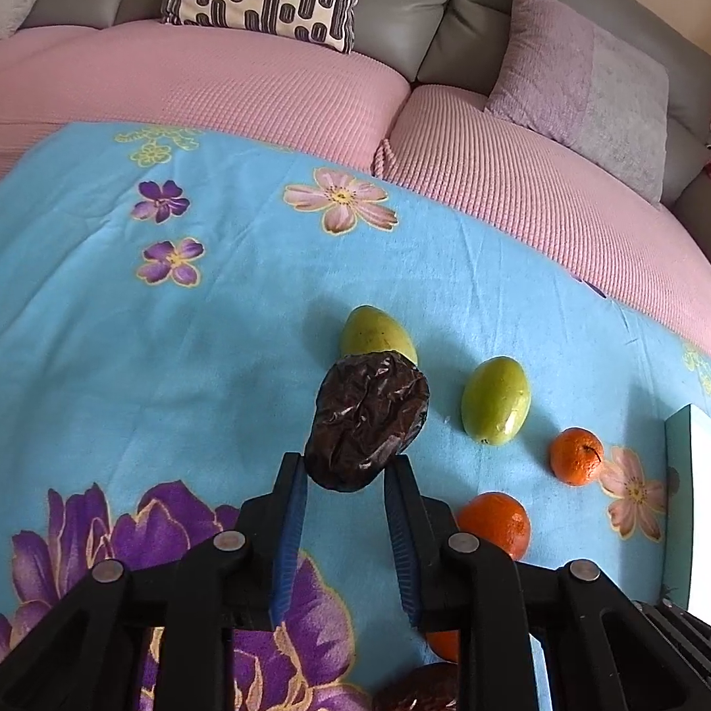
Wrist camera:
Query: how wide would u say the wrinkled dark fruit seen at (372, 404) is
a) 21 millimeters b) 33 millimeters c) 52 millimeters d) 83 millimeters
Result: b
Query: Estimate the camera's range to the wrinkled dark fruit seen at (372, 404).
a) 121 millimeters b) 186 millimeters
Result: a
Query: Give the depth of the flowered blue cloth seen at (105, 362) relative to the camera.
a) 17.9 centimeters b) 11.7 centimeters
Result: a
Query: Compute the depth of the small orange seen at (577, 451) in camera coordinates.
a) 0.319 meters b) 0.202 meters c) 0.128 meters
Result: b
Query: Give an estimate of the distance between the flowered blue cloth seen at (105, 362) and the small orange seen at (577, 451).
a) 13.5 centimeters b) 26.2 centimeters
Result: b
